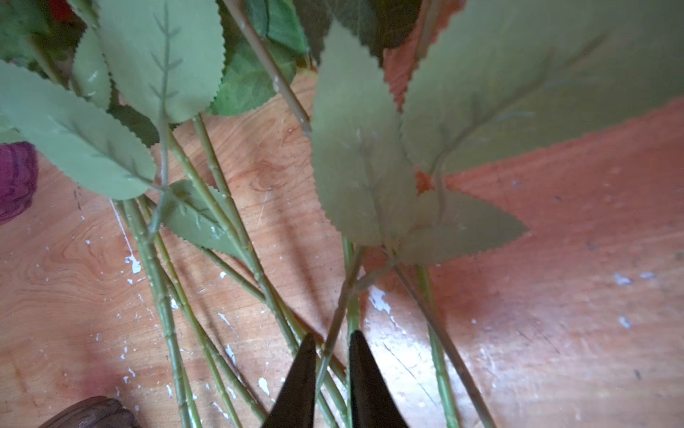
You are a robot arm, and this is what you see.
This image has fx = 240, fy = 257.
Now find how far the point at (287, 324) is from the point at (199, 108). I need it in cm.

10.3cm

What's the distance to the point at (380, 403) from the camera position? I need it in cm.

6.1cm

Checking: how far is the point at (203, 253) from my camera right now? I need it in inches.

5.5in

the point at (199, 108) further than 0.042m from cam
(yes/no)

yes

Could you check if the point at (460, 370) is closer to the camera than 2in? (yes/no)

no

